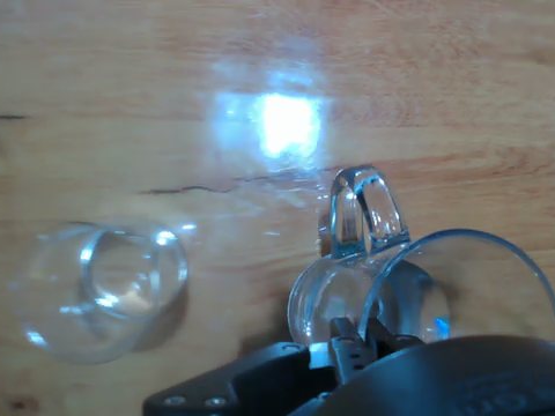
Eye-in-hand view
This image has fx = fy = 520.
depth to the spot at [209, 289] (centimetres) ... 35.1
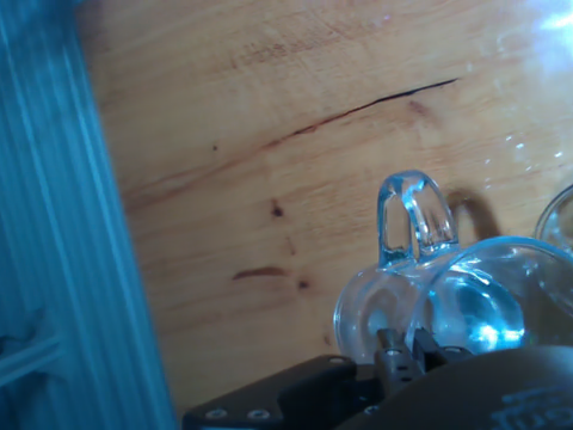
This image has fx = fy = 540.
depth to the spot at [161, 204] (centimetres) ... 57.0
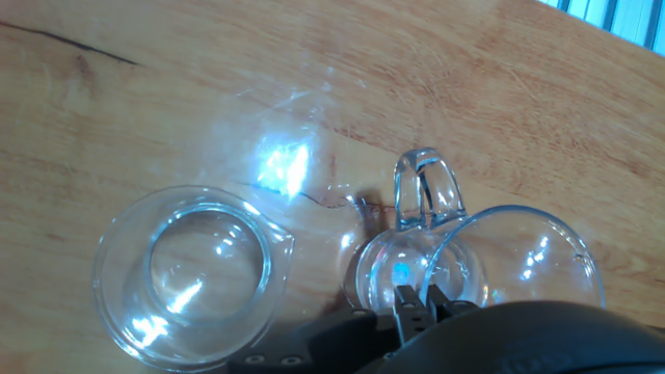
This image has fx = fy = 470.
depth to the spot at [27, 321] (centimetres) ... 29.5
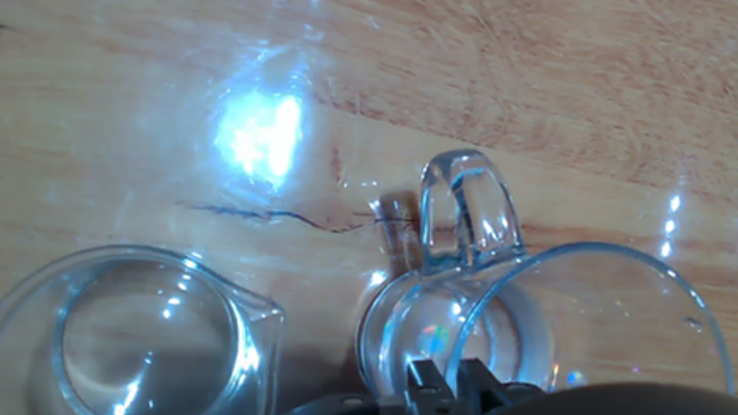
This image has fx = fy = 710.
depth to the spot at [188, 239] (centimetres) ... 30.9
